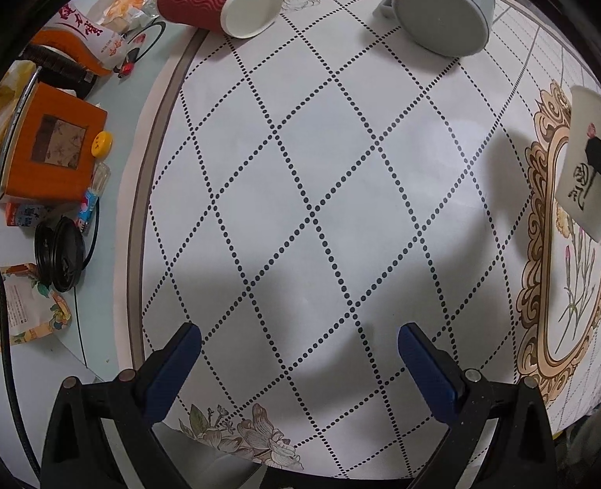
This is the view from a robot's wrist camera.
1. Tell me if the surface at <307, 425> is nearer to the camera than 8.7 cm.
nope
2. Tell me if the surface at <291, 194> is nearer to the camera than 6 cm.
nope
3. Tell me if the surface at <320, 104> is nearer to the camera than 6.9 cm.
nope
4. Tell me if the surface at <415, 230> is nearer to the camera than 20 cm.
yep
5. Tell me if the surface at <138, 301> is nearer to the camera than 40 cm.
yep
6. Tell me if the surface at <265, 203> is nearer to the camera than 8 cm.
nope
